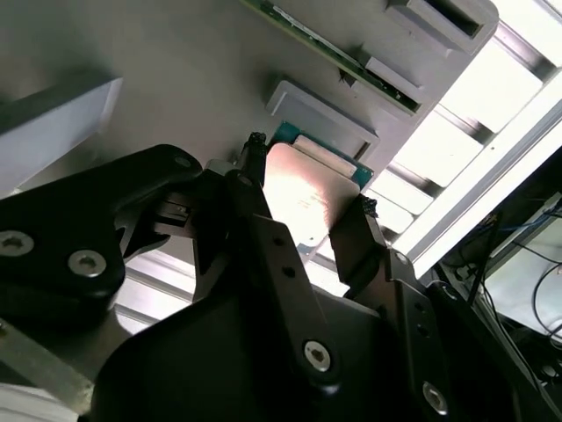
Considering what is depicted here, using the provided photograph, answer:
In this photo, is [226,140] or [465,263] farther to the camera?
[465,263]

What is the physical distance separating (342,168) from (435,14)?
0.226ft

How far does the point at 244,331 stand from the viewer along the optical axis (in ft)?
0.228

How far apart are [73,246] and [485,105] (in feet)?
0.646

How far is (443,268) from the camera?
1.158 meters

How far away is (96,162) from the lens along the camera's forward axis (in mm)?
194

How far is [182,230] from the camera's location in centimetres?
10.6

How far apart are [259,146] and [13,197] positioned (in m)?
0.085

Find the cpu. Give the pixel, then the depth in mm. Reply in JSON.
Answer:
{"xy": [303, 198], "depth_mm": 147}

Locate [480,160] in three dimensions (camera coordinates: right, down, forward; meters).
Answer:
(0.115, -0.028, 0.197)

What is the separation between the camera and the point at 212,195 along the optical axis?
0.106 m

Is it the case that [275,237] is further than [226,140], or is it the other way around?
[226,140]

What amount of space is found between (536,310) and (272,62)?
1511 millimetres

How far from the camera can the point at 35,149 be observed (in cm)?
12.5

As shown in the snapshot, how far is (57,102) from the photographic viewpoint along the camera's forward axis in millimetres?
130

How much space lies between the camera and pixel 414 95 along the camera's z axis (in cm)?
14.9

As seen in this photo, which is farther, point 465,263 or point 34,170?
point 465,263

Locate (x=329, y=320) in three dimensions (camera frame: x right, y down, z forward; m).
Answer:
(0.012, 0.025, 0.080)
